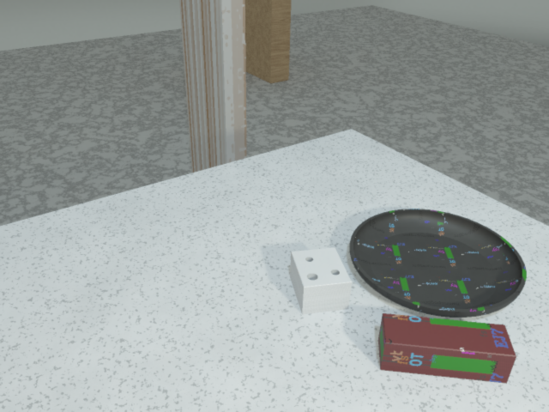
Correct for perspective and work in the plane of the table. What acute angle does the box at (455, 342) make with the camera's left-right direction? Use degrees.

7 deg

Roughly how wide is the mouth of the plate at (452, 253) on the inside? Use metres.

0.191 m

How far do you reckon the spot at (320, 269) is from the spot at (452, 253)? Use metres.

0.194 m

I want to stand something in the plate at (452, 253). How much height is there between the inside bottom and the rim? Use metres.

0.021 m

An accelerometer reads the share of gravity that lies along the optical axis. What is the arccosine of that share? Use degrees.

59 deg

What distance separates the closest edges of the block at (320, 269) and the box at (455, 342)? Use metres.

0.050 m

